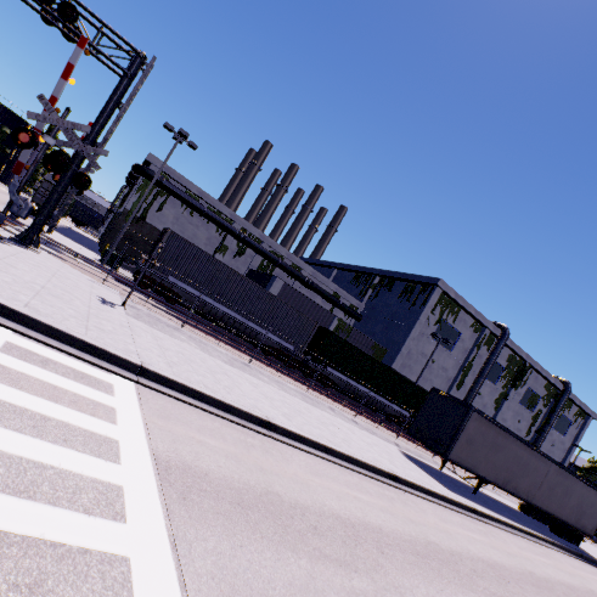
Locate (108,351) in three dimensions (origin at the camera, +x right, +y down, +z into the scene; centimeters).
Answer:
(-392, 111, 767)

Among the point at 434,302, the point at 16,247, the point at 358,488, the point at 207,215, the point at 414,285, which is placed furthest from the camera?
the point at 414,285

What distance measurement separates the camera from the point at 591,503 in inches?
979

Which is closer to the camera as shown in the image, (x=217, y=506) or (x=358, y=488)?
(x=217, y=506)

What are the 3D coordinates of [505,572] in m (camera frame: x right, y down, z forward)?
(5.26, 7.04, 10.27)

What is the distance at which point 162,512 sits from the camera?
415 centimetres

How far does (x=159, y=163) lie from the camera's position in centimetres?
3698

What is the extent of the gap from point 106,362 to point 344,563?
18.3 feet

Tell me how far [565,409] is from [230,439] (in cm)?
6758

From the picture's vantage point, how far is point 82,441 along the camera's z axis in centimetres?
452

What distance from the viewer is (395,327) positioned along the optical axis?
45532 millimetres

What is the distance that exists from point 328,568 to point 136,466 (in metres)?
2.89

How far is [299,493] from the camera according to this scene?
7.13 metres

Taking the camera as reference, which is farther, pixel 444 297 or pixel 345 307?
pixel 345 307

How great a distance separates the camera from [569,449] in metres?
62.3

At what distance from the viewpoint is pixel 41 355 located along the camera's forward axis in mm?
6254

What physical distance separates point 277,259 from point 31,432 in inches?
1581

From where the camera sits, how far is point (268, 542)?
4.84 metres

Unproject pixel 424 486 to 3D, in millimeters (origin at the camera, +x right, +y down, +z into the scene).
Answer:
(4360, 6610, 13842)

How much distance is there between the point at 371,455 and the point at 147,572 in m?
11.7

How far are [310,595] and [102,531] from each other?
2470 millimetres

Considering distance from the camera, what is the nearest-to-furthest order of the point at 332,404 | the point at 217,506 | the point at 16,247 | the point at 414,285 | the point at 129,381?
the point at 217,506 → the point at 129,381 → the point at 16,247 → the point at 332,404 → the point at 414,285

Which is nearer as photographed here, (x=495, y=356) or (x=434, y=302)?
(x=434, y=302)
